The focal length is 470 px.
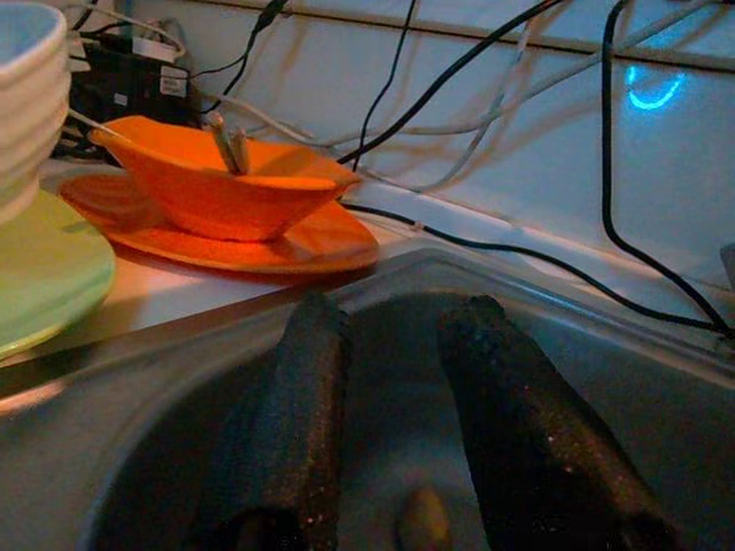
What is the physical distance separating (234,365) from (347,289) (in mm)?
114

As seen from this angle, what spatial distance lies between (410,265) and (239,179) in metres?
0.173

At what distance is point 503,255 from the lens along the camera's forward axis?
464 mm

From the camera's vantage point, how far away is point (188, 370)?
0.194 meters

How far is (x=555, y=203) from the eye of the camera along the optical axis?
0.445 meters

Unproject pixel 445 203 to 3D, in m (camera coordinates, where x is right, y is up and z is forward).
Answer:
(0.085, 0.073, 0.499)

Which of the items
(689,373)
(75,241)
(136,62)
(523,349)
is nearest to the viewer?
(523,349)

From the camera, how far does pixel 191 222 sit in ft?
1.029

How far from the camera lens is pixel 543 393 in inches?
2.68

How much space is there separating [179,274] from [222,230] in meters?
0.054

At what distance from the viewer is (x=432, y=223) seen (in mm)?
501

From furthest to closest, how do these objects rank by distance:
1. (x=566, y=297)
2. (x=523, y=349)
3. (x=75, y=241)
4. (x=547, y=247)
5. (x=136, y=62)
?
1. (x=136, y=62)
2. (x=547, y=247)
3. (x=566, y=297)
4. (x=75, y=241)
5. (x=523, y=349)

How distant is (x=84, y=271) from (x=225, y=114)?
0.472 m

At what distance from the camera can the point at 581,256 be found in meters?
0.433

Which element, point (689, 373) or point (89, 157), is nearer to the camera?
point (689, 373)

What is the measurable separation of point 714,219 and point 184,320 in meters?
0.411

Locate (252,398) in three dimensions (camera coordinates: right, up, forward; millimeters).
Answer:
(-17, -19, 68)

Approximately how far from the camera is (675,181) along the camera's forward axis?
38.4cm

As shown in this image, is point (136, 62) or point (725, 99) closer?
point (725, 99)

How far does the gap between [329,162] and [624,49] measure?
0.266 metres

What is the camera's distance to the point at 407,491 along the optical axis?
375 millimetres

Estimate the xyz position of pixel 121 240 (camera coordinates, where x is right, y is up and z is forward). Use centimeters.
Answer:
(-14.9, 1.8, 27.8)
